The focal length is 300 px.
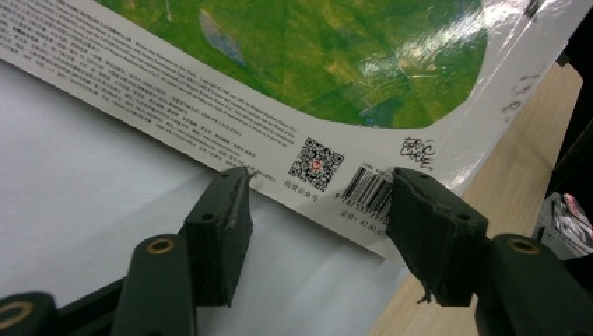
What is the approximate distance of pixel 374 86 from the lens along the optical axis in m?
0.095

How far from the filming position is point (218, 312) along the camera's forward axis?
0.093m

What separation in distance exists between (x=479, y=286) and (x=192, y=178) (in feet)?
0.307

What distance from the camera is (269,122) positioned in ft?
0.307

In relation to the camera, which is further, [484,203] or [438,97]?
[484,203]

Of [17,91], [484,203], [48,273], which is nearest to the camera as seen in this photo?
[48,273]

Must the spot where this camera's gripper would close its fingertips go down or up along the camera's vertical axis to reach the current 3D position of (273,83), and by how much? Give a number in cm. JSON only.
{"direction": "up", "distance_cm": 3.3}

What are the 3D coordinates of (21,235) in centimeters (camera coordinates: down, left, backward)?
(1.9, 7.7, -8.4)

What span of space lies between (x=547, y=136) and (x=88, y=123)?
31.6cm

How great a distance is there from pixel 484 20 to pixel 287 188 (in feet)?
0.323

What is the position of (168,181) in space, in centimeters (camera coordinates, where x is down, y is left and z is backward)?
(0.5, 4.6, -10.8)

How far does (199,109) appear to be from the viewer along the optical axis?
9.2 cm

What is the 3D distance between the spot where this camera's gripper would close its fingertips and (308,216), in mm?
19

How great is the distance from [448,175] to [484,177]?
10.6 cm

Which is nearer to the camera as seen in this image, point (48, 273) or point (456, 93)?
point (48, 273)

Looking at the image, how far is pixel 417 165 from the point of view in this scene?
0.099 m

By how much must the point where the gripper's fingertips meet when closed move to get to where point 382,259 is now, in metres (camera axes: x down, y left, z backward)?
(0.030, -0.026, -0.012)

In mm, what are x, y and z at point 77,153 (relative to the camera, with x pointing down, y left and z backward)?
(-5, 73, -100)

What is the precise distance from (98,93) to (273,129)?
6.4cm

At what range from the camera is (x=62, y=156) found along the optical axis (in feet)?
0.321

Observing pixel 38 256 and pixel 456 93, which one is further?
pixel 456 93

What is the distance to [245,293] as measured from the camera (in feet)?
0.326

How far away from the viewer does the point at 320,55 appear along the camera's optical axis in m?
0.095

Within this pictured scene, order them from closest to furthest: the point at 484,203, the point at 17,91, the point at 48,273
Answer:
the point at 48,273 < the point at 17,91 < the point at 484,203

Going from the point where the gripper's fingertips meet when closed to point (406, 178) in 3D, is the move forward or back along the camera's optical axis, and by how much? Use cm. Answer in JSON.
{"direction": "back", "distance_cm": 2.3}

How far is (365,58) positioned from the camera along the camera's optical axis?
0.095 m

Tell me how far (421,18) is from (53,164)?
12.5cm
